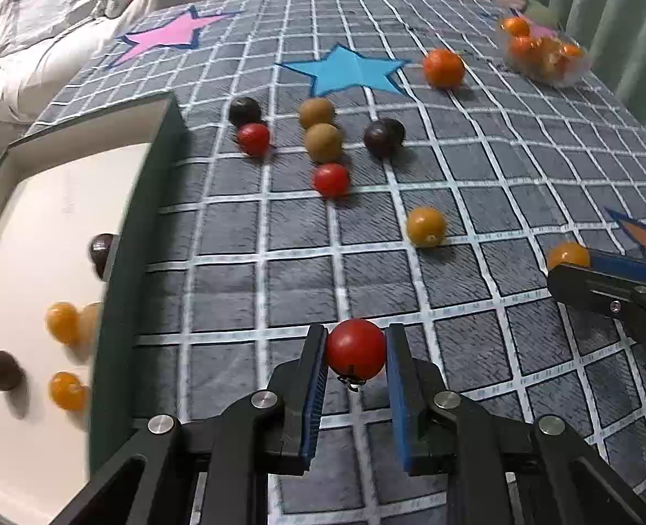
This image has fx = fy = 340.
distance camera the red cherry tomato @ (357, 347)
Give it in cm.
10.9
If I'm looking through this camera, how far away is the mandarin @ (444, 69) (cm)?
24.9
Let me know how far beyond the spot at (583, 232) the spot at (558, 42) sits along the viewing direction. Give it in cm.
6.9
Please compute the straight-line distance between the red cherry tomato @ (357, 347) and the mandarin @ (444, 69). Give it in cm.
25.8
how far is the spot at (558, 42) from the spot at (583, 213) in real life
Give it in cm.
22.6
